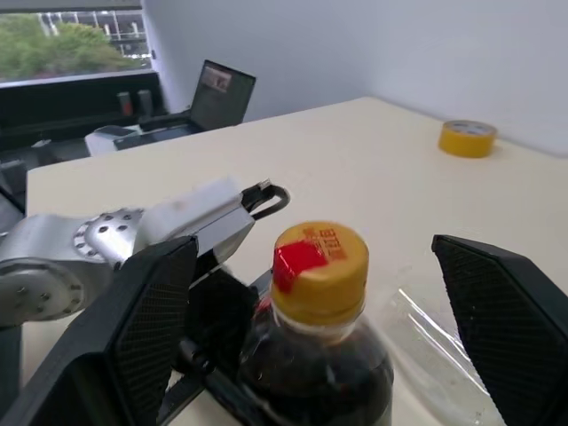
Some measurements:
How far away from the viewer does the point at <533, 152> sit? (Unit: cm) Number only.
56.5
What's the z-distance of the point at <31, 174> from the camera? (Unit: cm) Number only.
56.1
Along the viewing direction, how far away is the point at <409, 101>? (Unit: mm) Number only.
749
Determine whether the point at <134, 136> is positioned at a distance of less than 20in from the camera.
No.
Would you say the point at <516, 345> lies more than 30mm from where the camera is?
Yes.
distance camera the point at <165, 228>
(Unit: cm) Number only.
14.1
